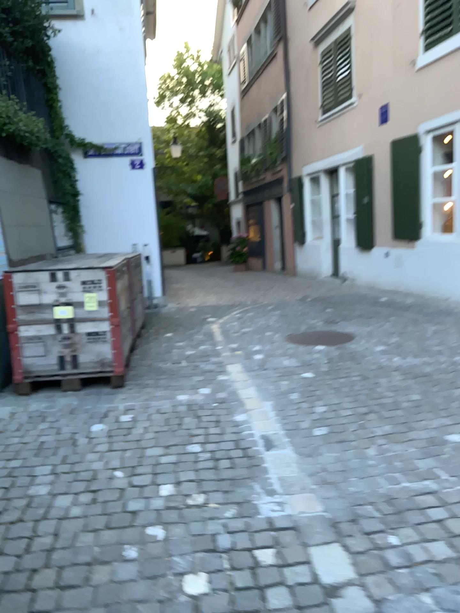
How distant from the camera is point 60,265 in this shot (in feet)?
12.7

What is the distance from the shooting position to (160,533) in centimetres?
208

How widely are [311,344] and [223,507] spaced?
2.74m

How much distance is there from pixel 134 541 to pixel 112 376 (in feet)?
6.80

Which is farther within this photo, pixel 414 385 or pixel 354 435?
pixel 414 385

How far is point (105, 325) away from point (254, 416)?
140 cm

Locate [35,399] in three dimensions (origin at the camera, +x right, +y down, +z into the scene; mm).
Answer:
(-1420, 737, 3766)

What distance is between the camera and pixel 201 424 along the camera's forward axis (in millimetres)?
3176

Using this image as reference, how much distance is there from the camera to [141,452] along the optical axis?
2.81m

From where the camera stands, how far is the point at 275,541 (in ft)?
6.57

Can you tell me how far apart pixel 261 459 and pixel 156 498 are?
610 mm

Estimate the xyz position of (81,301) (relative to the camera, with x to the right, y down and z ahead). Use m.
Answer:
(-1.12, 0.01, 3.89)

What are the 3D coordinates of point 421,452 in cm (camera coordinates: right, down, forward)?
(99, 78, 262)

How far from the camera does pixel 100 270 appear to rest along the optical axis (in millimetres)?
3891

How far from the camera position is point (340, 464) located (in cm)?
258

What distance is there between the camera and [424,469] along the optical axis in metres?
2.46

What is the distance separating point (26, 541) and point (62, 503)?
271 millimetres

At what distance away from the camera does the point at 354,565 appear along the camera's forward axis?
1.85 m

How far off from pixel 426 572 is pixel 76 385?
2.95 m
